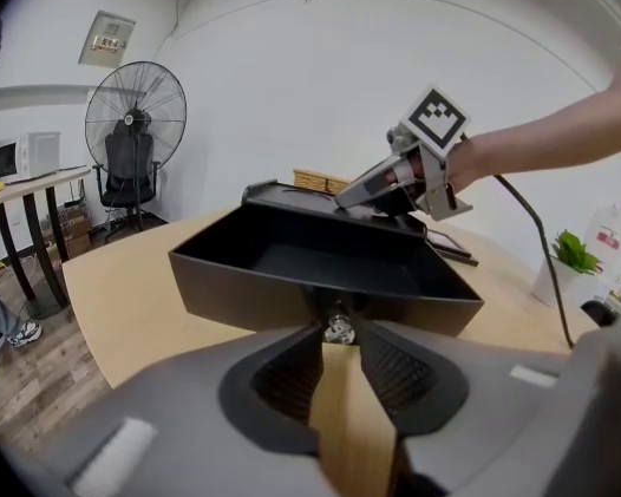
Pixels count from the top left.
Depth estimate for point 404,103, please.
64.2 cm
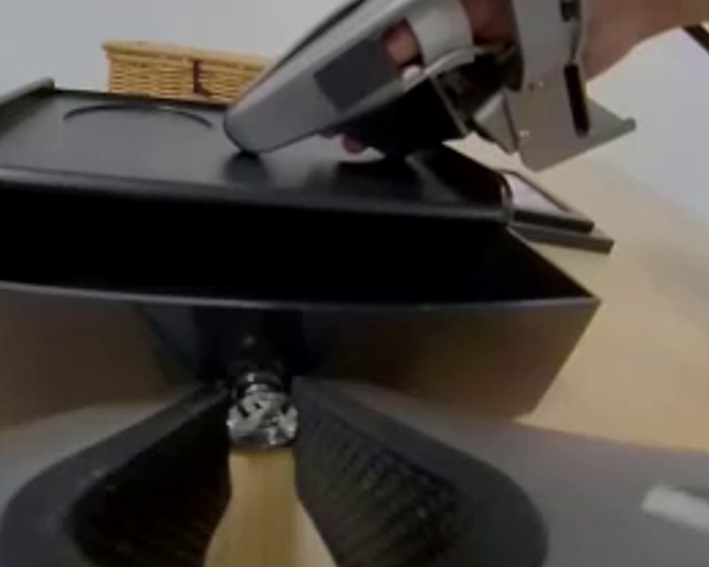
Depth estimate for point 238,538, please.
11.3 cm
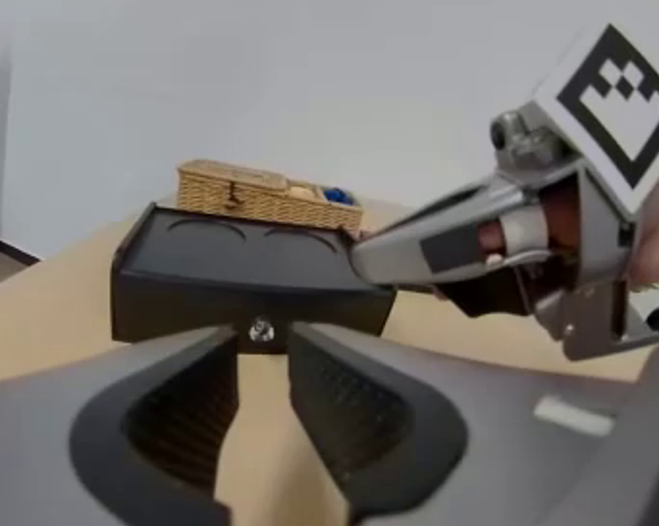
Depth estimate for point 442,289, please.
20.1 cm
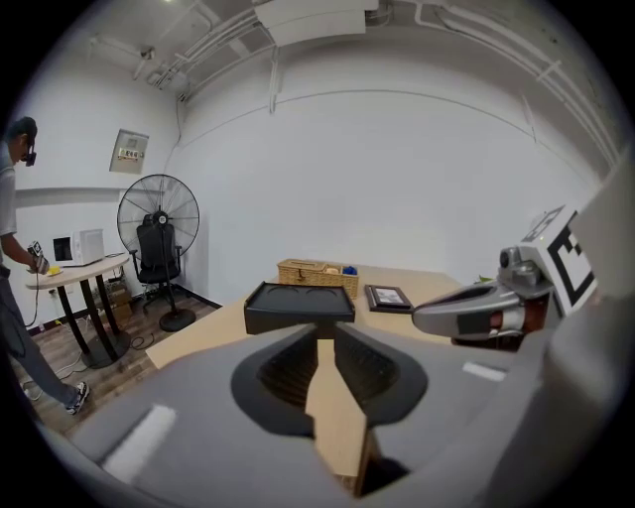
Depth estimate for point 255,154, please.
110.1 cm
